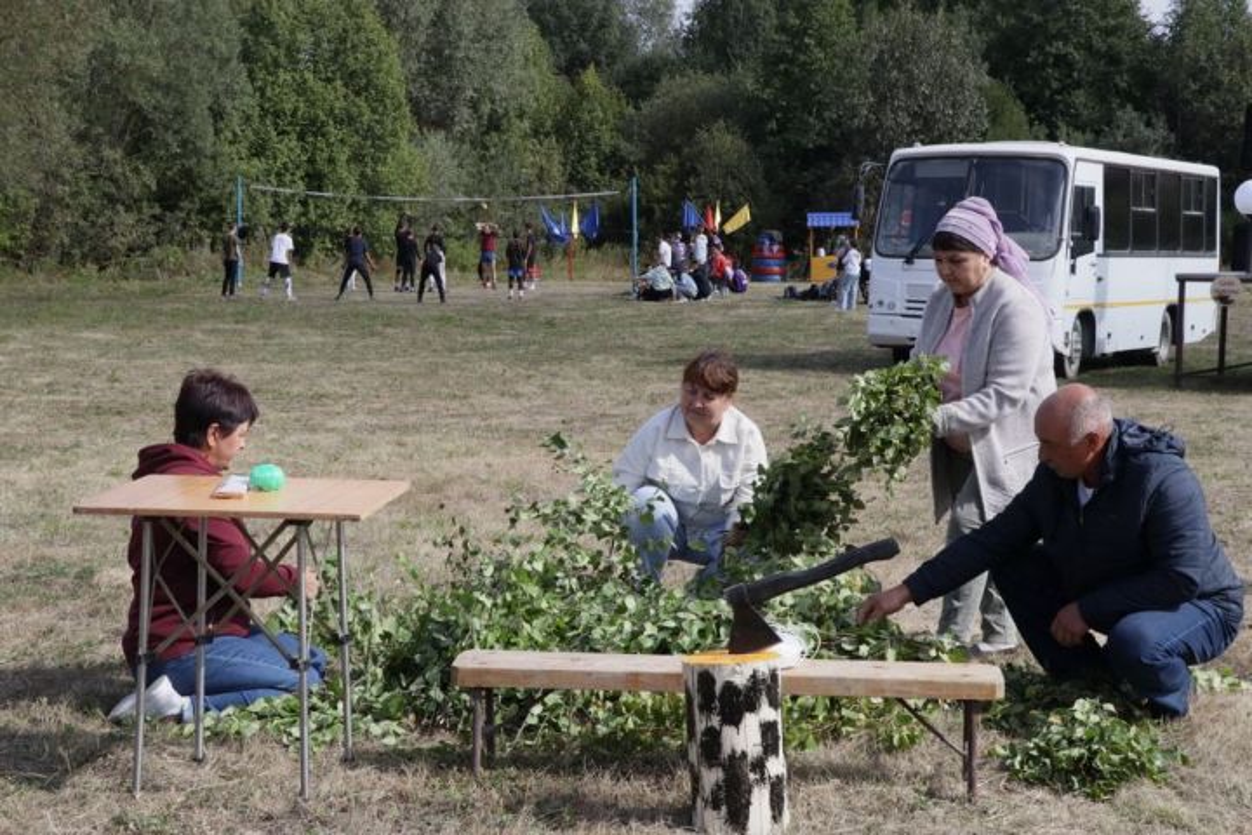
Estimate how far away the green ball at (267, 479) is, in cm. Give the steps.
Endpoints: (248, 477), (286, 477)
True size ≈ 10.9 cm
Size in the image = 286 - 248 = 38 px
Focal length ≈ 1670 px
Depth = focal length * true size / size in the image = 1670 * 10.9 / 38 = 479.0 cm
